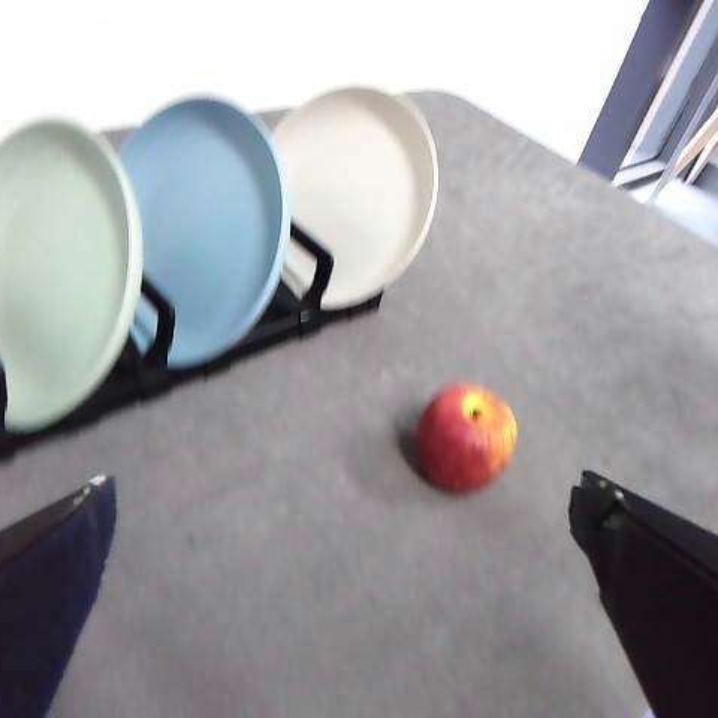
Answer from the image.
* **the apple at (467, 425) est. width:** 6.9 centimeters
